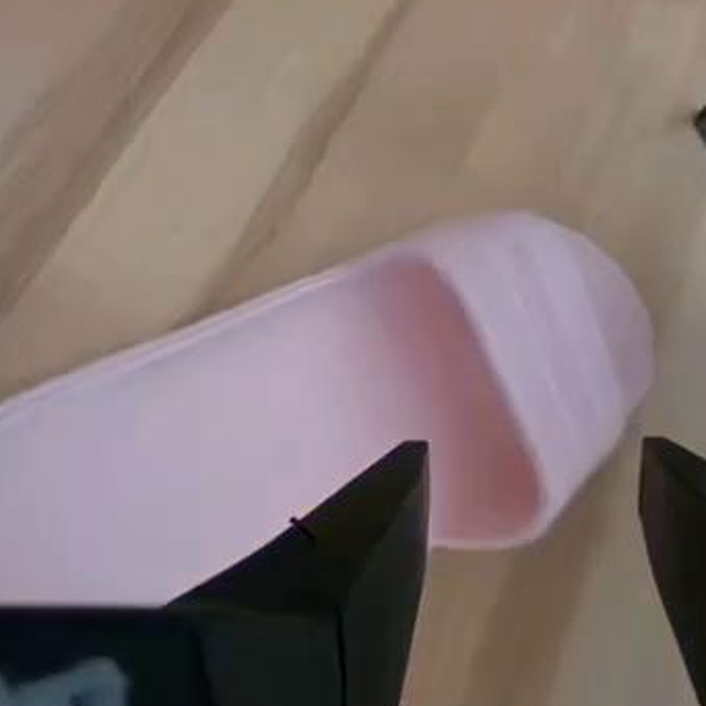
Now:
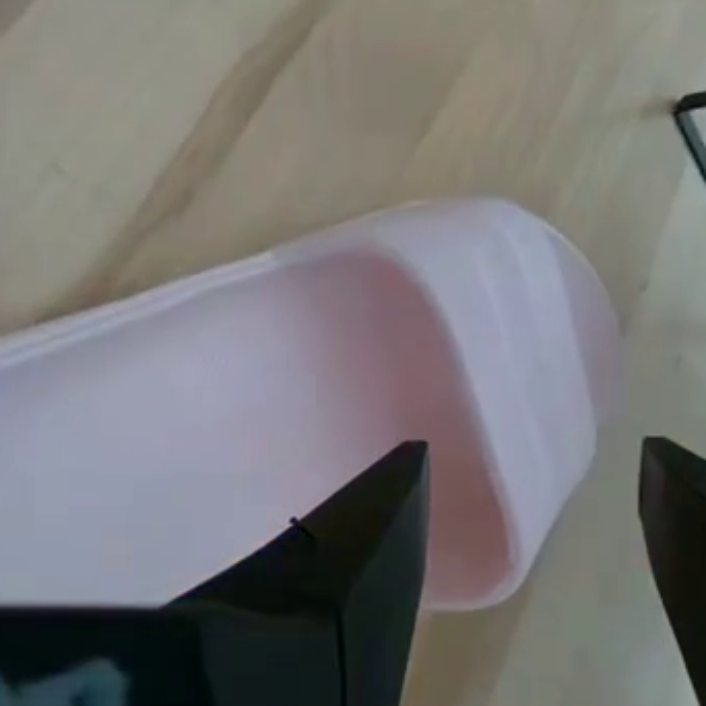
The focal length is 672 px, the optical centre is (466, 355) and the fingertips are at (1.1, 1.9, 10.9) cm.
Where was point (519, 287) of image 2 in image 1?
[542, 281]
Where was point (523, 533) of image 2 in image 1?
[552, 492]
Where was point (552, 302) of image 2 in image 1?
[575, 294]
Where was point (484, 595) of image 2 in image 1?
[516, 537]
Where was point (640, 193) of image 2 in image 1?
[670, 198]
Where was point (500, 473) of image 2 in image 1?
[532, 445]
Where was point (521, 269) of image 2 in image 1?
[541, 270]
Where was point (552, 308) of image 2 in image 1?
[575, 299]
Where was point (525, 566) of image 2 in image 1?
[550, 517]
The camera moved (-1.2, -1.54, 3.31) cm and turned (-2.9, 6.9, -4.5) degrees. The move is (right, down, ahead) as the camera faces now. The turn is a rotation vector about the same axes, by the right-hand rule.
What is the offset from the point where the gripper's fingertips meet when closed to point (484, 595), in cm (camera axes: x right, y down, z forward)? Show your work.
In image 1: (516, 537)
Lens distortion: small
With the camera's turn undone = (516, 537) rotated by (2.9, -6.9, 4.5) degrees = (422, 501)
Parallax in y = 501 - 595 = -94 px
Pixels from centre = 501 - 355 = 146 px
Depth = (focal length · move down - pixels from centre · move ahead) / parallax = (672 · (-1.54) - 146 · 3.31) / (-94) = (-1034.88 - 483.26) / (-94) = -1518.14 / (-94) = 16.2 cm
Right of the camera = (x - centre x) · depth / focal length = (484 - 466) · 16.2 / 672 = 0.4 cm
Down from the camera = (y - centre y) · depth / focal length = (595 - 355) · 16.2 / 672 = 5.8 cm
From the fingertips = (right, down, depth) - fingertips = (0.4, 5.8, 16.2) - (1.1, 1.9, 10.9) = (-0.7, 3.9, 5.3) cm
Would closing now pinch that exact spot? no
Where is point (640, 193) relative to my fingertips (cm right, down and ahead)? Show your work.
In image 1: (670, 198)
Lens distortion: small
With the camera's turn undone = (670, 198) rotated by (2.9, -6.9, 4.5) degrees = (599, 180)
Parallax in x = 599 - 640 = -41 px
Pixels from centre = 599 - 466 = 133 px
Depth = (focal length · move right - pixels from centre · move ahead) / parallax = (672 · (-1.2) - 133 · 3.31) / (-41) = (-806.4 - 440.23) / (-41) = -1246.63 / (-41) = 30.4 cm
Right of the camera = (x - centre x) · depth / focal length = (640 - 466) · 30.4 / 672 = 7.9 cm
Down from the camera = (y - centre y) · depth / focal length = (193 - 355) · 30.4 / 672 = -7.3 cm
From the fingertips = (right, down, depth) - fingertips = (7.9, -7.3, 30.4) - (1.1, 1.9, 10.9) = (6.8, -9.2, 19.5) cm
Would closing now pinch that exact spot? no
